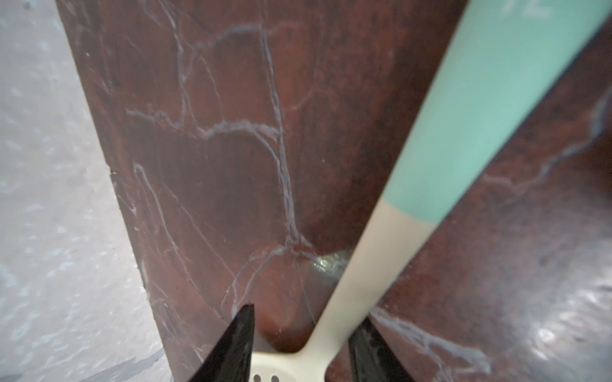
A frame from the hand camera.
For the fingers to point straight at the mint-green handle seen at [517, 41], how much horizontal and vertical travel is needed, in inches? A rough figure will do. 2 in to the right and 4 in up.
